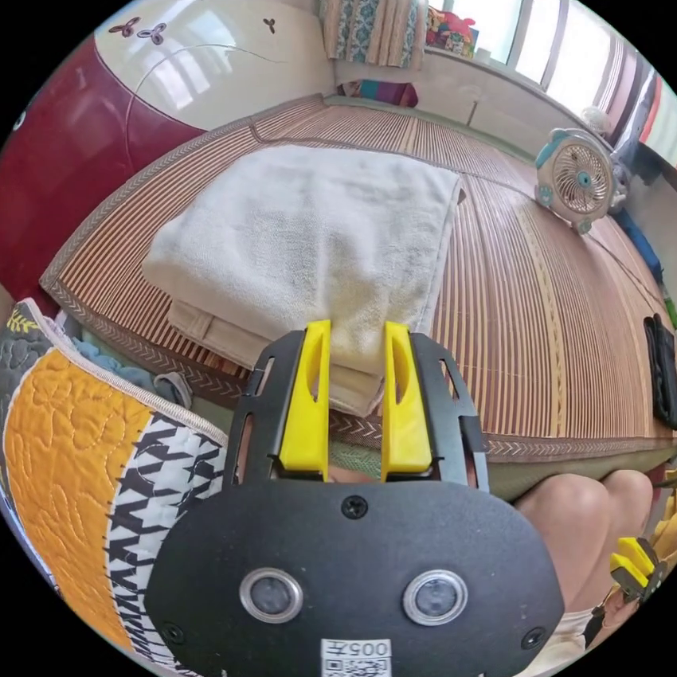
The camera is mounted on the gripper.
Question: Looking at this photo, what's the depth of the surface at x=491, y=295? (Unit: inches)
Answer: Roughly 11.4 in.

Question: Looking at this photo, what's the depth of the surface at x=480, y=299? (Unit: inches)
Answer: Roughly 11.4 in.

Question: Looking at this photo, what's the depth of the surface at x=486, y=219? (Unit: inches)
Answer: Roughly 14.8 in.

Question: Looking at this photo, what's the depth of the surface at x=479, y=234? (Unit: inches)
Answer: Roughly 13.8 in.

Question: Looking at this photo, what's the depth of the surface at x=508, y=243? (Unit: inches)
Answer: Roughly 13.5 in.

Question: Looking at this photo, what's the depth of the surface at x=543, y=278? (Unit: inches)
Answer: Roughly 12.4 in.

